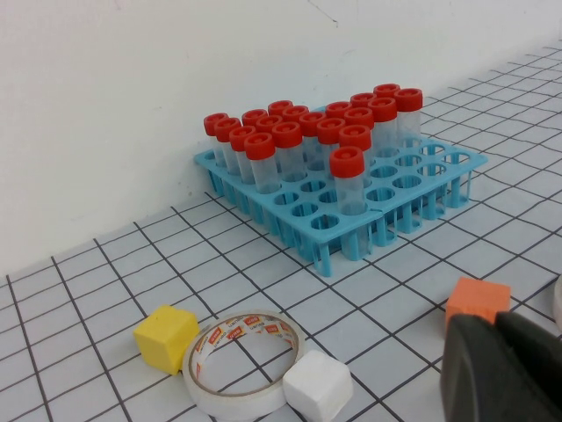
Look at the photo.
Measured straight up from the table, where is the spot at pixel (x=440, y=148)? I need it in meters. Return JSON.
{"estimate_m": 0.052}
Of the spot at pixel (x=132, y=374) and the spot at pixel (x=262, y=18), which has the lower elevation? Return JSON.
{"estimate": "spot at pixel (x=132, y=374)"}
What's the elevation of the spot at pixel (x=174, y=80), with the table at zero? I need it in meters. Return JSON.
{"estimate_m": 0.148}
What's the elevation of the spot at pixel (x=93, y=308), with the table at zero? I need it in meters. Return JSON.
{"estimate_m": 0.000}
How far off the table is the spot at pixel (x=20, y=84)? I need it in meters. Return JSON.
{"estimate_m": 0.187}
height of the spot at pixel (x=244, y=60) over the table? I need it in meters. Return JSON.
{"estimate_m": 0.146}
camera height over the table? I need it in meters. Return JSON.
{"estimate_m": 0.288}
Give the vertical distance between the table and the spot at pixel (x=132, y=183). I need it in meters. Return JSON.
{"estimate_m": 0.047}
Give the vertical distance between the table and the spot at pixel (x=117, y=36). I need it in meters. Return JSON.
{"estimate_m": 0.208}
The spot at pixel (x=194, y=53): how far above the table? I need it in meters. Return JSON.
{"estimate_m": 0.170}
